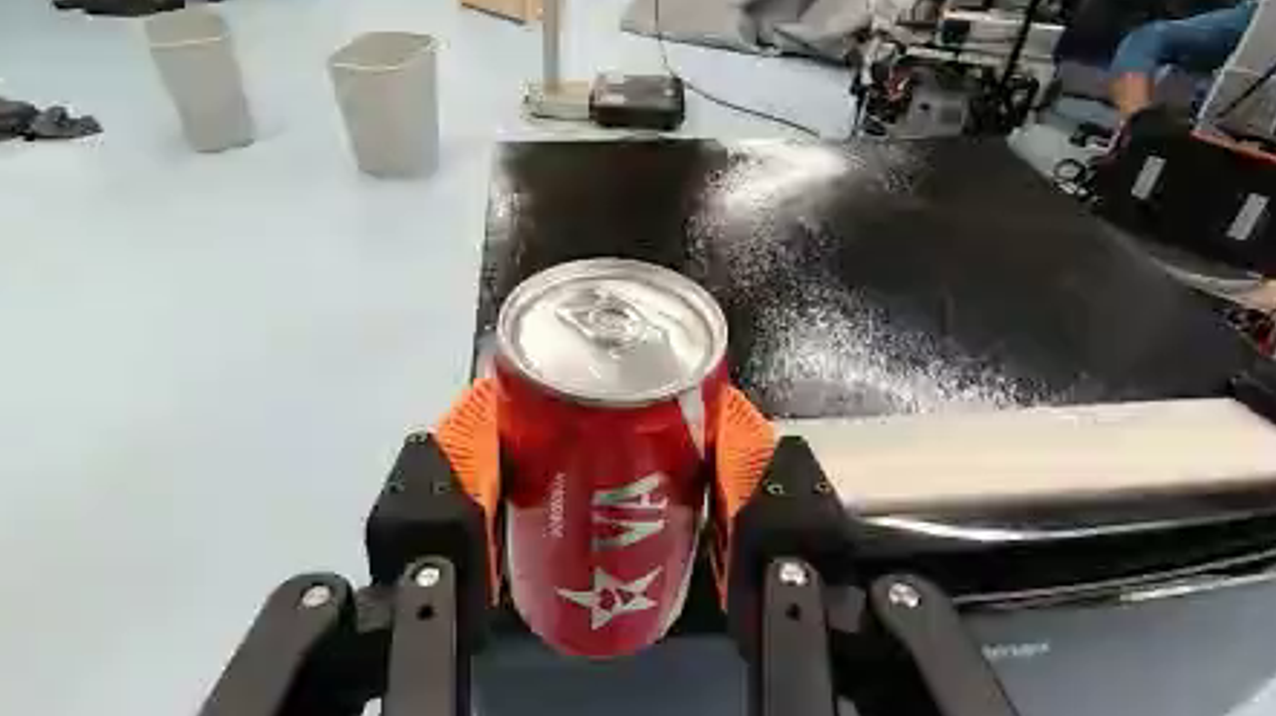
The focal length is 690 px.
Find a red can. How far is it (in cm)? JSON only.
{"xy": [610, 342], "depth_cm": 19.0}
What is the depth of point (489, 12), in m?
3.69
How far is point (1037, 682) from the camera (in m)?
0.34
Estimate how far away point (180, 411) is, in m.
1.39
